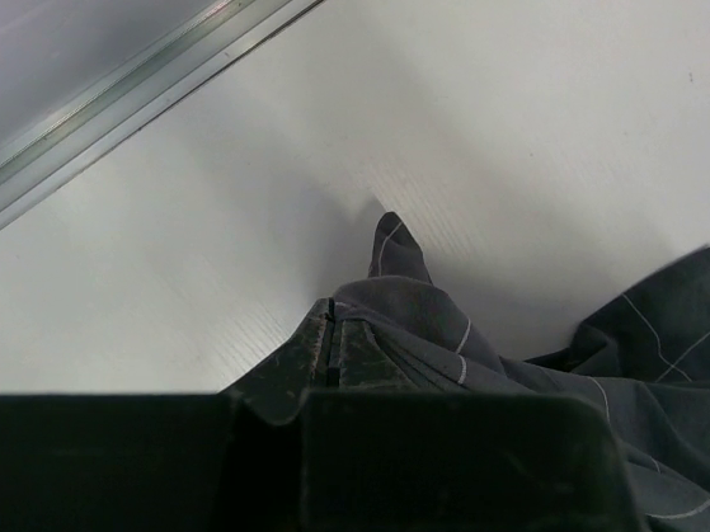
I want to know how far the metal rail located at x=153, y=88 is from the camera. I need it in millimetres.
297

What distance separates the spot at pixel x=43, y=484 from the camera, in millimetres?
32

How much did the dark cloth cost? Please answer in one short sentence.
I can't tell the cloth's price from a photo.

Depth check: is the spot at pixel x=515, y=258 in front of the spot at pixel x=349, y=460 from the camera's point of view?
no

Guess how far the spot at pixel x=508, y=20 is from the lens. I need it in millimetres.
308

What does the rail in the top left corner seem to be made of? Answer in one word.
Metal

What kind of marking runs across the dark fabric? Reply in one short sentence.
It has thin, pale lines running across it.

